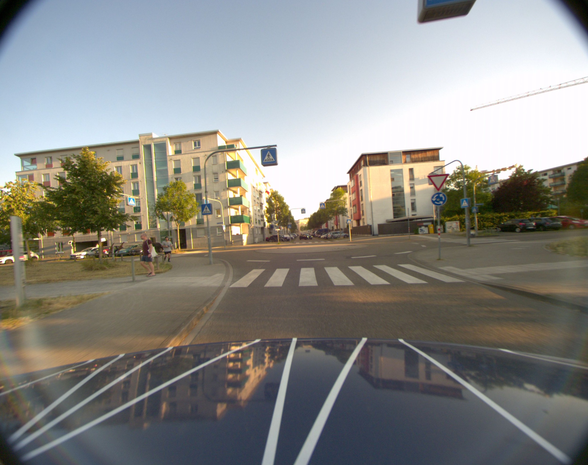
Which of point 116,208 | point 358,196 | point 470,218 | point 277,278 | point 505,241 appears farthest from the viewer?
point 358,196

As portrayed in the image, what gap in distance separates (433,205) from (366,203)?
29420mm

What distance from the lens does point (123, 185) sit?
11.9 metres

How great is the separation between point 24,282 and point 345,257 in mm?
16102

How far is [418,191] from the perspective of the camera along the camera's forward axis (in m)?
36.9

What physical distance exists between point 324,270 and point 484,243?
1558cm

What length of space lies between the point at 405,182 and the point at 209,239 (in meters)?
35.1

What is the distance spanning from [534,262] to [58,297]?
16456mm

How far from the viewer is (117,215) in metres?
11.5

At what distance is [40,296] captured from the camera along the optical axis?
6831 millimetres

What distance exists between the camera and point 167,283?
300 inches

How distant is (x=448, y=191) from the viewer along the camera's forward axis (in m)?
24.9

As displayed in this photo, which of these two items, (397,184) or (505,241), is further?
(397,184)

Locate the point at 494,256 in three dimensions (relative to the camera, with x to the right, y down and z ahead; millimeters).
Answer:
(9342, 1000, 9666)

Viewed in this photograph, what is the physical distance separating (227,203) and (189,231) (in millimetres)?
7586

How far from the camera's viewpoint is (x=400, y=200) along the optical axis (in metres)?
37.0

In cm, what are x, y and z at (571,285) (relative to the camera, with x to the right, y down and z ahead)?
(666, 122, 497)

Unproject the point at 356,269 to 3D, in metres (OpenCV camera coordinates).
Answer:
(2.66, 1.49, 8.94)

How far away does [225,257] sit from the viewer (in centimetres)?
1619

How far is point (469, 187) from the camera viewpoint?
73.4 ft

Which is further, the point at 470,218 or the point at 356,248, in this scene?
the point at 470,218

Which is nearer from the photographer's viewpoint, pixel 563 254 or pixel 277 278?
pixel 277 278

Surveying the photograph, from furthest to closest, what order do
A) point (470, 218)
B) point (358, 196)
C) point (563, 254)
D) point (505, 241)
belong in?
point (358, 196), point (470, 218), point (505, 241), point (563, 254)
